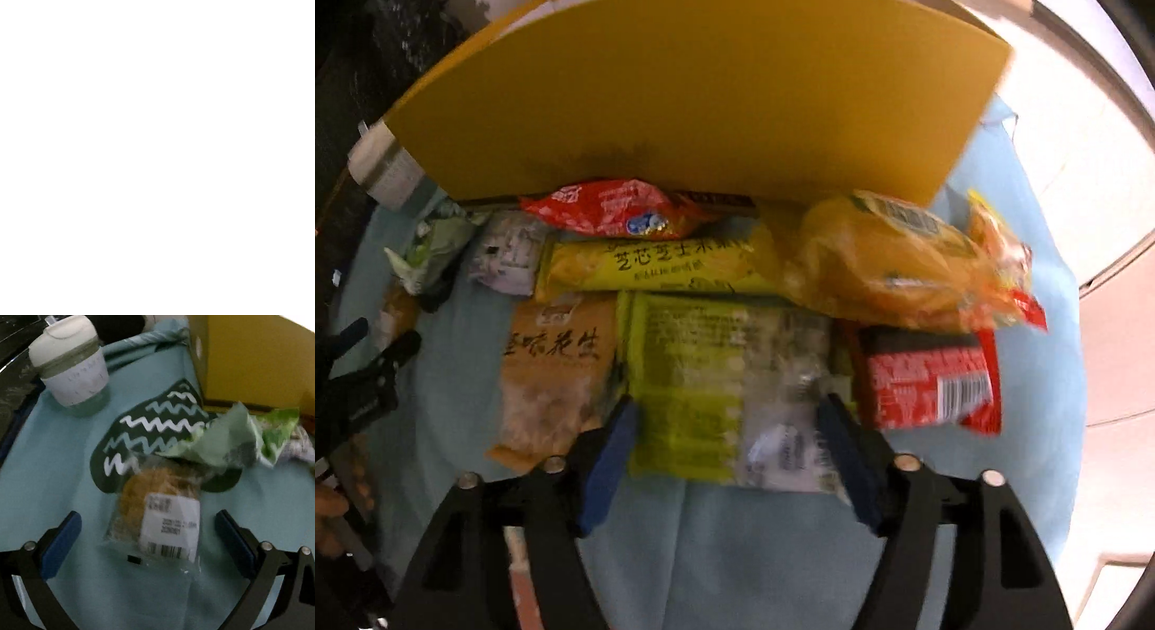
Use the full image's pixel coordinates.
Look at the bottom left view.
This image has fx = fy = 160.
1. The wrapped cookie at [155, 517] — depth?
Options: 0.06m | 0.09m
0.09m
2. how far is it the wrapped cookie at [155, 517] to point [146, 374]
Options: 0.46m | 0.31m | 0.69m | 0.20m
0.20m
3. How much farther off is point [63, 484] than point [116, 539]?
Options: 0.02m | 0.04m
0.04m
4. Which object, point [159, 380] or point [76, 532], has more distance to the camera?
Options: point [76, 532] | point [159, 380]
point [159, 380]
5. In this picture, how far from the camera is point [146, 374]?
Options: 0.21m | 0.63m | 0.36m
0.21m
6. What depth would a depth sensor at the camera report for point [195, 388]?
Options: 0.38m | 0.09m | 0.18m | 0.04m
0.18m
7. Report the depth value at point [15, 420].
Options: 0.02m | 0.14m | 0.07m | 0.03m
0.14m
